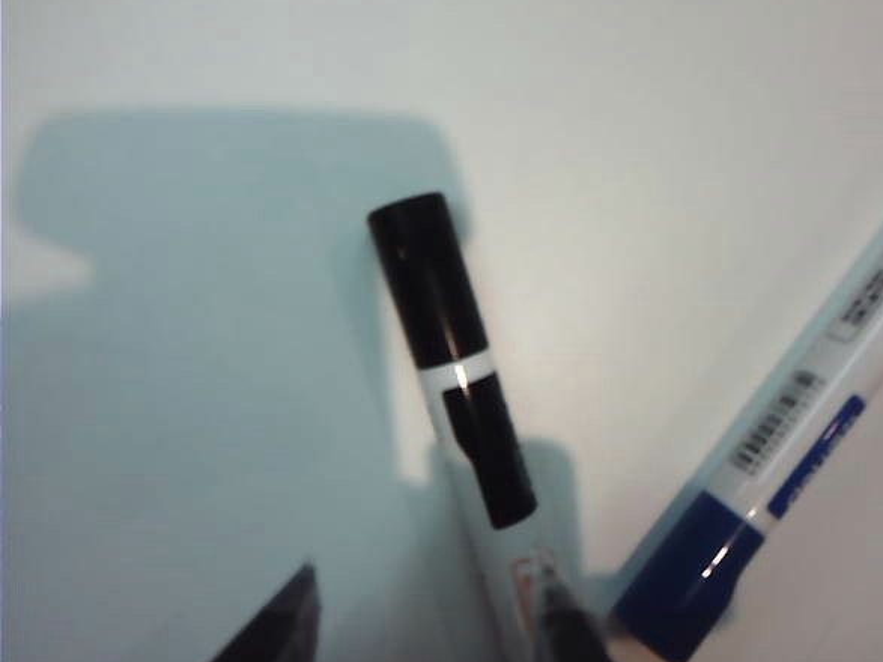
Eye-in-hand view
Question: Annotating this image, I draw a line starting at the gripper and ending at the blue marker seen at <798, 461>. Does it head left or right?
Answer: right

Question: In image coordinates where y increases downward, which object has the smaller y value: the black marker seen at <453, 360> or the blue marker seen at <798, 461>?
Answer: the black marker

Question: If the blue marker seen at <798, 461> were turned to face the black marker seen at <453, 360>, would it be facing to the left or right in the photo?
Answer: left

